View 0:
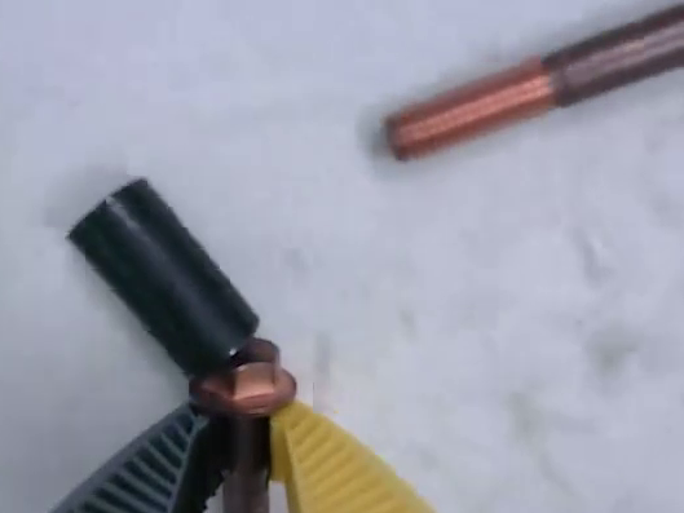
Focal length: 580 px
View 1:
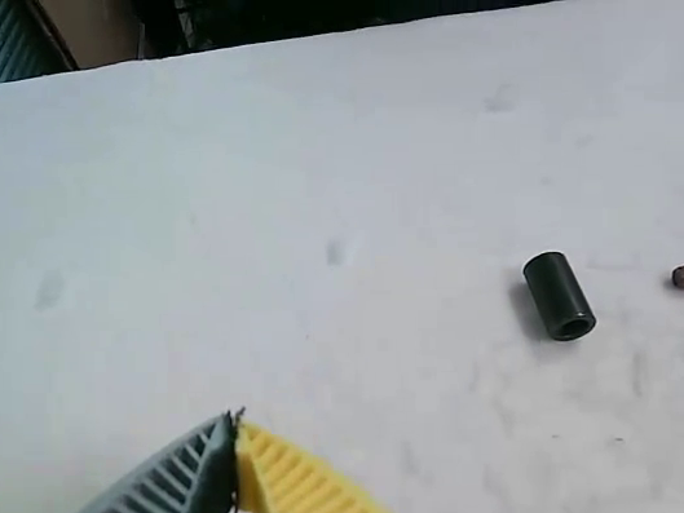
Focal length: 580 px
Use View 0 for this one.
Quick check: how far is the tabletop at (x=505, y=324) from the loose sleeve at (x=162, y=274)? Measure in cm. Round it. They're about 7 cm apart.
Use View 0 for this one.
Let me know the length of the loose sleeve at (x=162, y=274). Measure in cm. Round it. About 4 cm.
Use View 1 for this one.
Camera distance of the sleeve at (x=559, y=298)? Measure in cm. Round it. Estimated at 23 cm.
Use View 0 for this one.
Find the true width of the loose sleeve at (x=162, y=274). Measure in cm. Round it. Probably around 2 cm.
